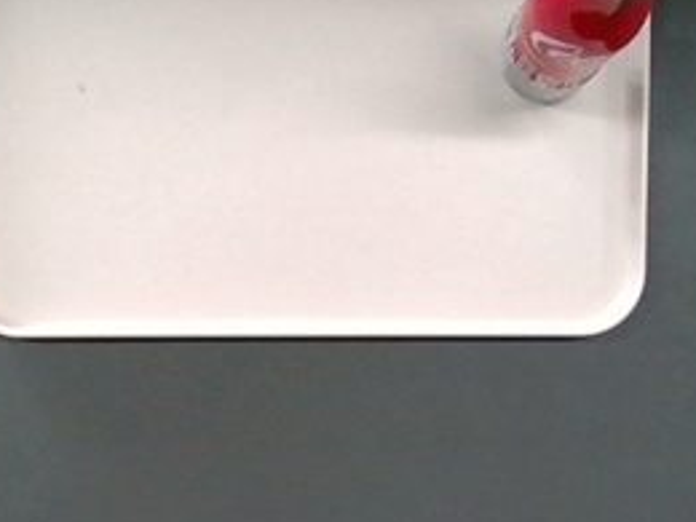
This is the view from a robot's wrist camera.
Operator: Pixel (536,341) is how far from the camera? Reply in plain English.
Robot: Roughly 57.2 centimetres.
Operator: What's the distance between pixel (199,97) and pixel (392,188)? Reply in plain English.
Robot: Roughly 11.5 centimetres in a straight line.
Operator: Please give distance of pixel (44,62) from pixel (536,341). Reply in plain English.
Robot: Roughly 30.8 centimetres in a straight line.
